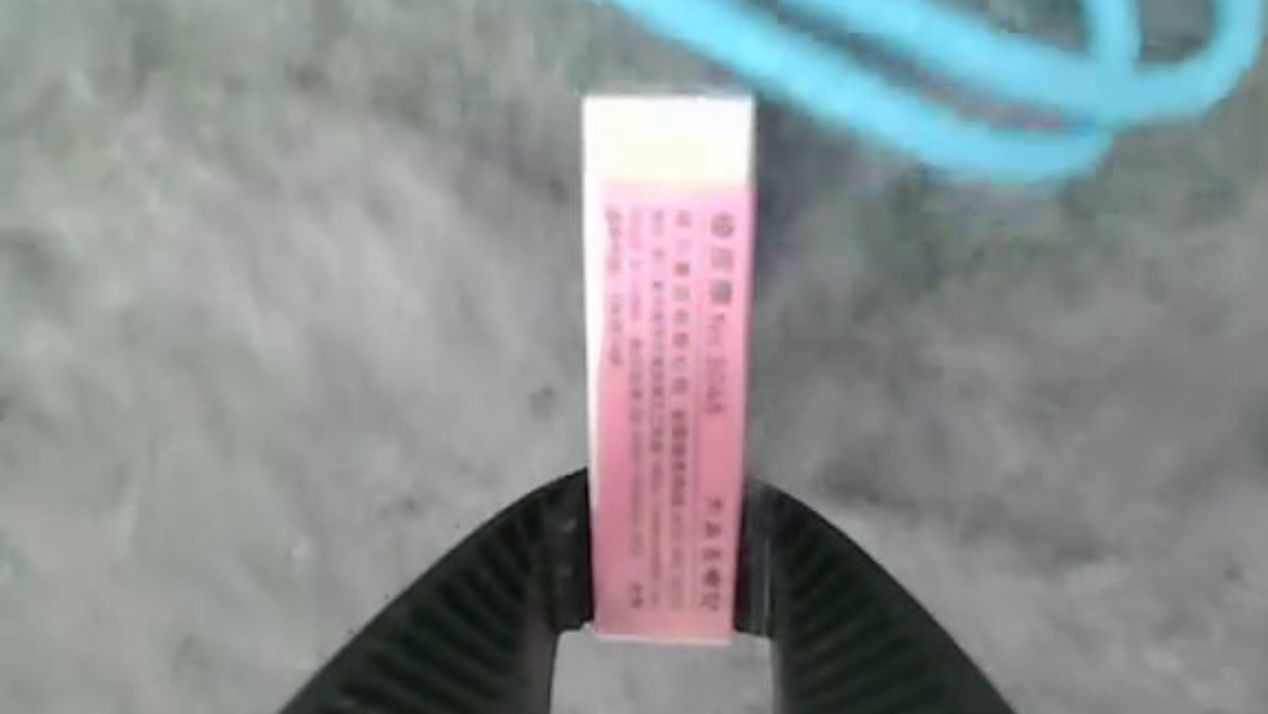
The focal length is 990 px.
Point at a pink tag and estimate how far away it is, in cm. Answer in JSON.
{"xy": [668, 354], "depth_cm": 11.1}
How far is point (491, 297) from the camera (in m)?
0.14
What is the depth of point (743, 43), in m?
0.12
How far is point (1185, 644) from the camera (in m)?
0.16
